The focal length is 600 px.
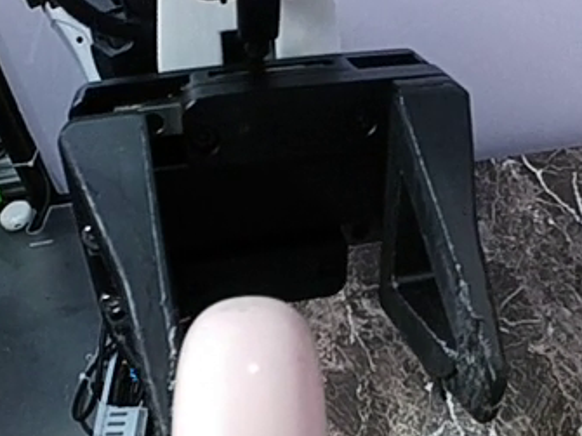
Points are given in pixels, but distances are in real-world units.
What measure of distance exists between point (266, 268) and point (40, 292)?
1.877 feet

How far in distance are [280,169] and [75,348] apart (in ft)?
1.660

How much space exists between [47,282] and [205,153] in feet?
1.961

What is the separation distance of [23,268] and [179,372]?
0.691 m

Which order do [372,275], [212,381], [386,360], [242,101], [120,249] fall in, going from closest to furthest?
[212,381]
[120,249]
[242,101]
[386,360]
[372,275]

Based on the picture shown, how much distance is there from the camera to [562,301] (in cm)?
53.8

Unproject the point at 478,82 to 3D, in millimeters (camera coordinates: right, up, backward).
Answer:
(234, 166, -703)

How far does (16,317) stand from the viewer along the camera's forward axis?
632mm

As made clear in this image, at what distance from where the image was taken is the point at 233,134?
144 mm

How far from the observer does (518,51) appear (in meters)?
0.676

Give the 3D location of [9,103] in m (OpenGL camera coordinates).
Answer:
(-0.363, 0.146, -0.701)

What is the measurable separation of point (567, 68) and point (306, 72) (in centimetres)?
66.2

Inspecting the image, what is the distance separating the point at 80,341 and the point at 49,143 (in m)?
0.301

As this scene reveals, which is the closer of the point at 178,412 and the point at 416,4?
the point at 178,412

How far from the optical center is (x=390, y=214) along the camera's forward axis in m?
0.157

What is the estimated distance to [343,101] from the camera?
0.145 m

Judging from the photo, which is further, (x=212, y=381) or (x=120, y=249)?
(x=120, y=249)

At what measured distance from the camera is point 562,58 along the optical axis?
68.3cm

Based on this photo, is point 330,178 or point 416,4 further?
point 416,4

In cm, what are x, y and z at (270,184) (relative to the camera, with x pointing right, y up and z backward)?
(-0.6, 0.9, -15.8)

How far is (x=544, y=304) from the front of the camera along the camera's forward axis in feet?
1.769

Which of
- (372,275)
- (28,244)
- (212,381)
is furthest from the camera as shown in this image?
(28,244)

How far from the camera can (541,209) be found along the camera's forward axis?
2.093ft
